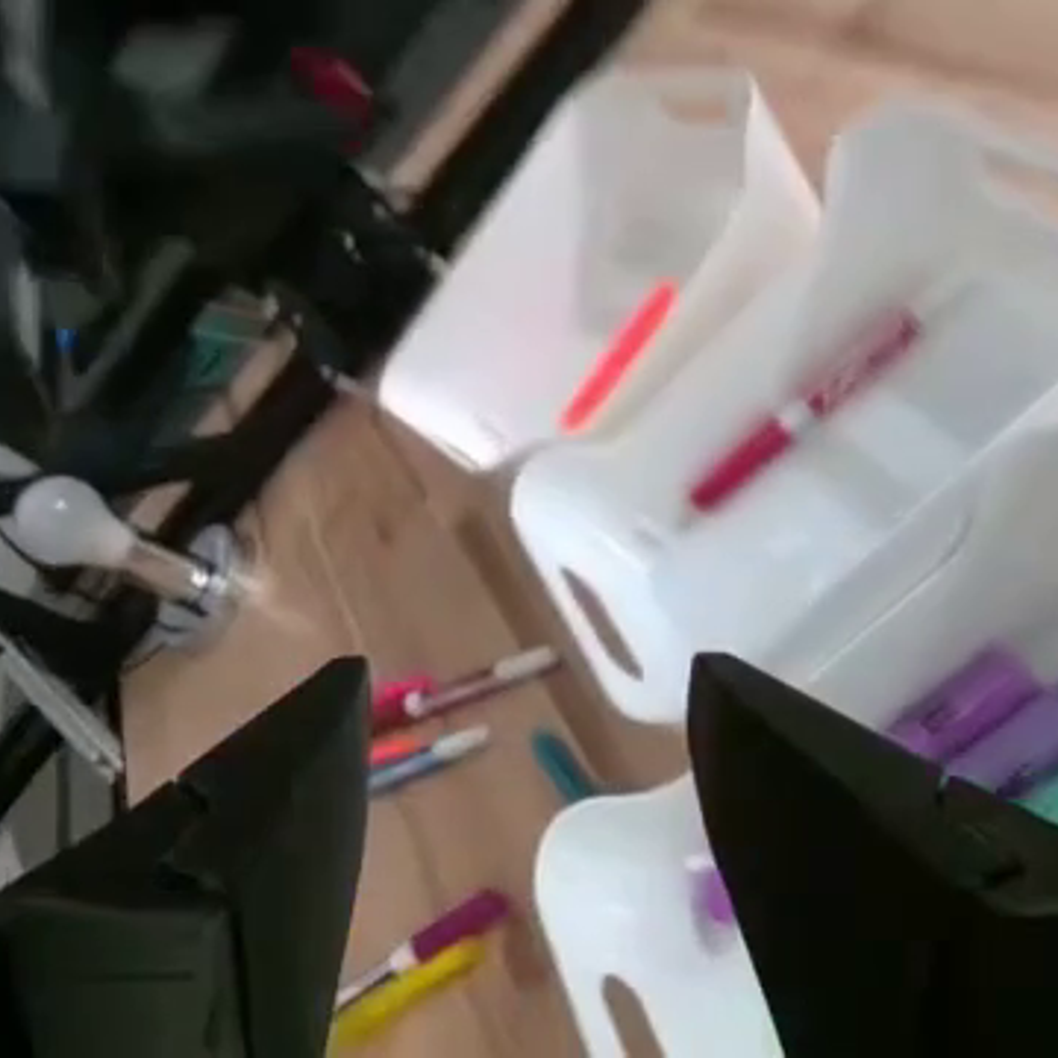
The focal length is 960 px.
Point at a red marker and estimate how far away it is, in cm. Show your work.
Location: (880, 348)
Opposite edges: (690, 504), (918, 314)
Span in pixels = √((918 - 690)² + (504 - 314)²) = 297 px
Actual span ≈ 11.0 cm
Distance from the camera = focal length × actual span / span in pixels = 960 × 11.0 / 297 = 35.6 cm
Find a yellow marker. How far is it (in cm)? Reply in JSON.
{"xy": [377, 1009], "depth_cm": 39.7}
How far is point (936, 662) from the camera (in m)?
0.273
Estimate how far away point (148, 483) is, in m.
0.692
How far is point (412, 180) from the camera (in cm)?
74.5
